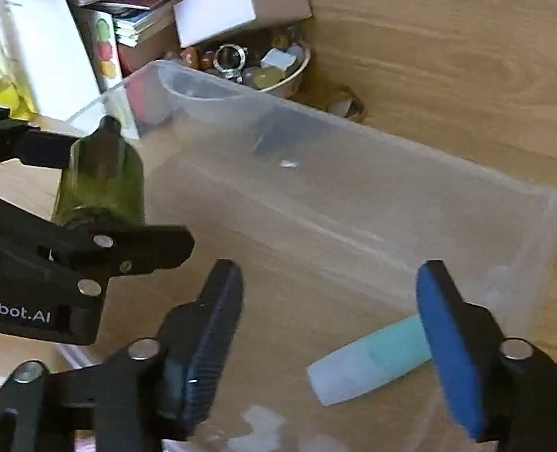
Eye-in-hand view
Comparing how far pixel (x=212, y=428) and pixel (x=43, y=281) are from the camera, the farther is pixel (x=212, y=428).
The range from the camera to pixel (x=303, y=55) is 27.2 centimeters.
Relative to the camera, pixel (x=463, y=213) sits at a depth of 18.3 centimeters.
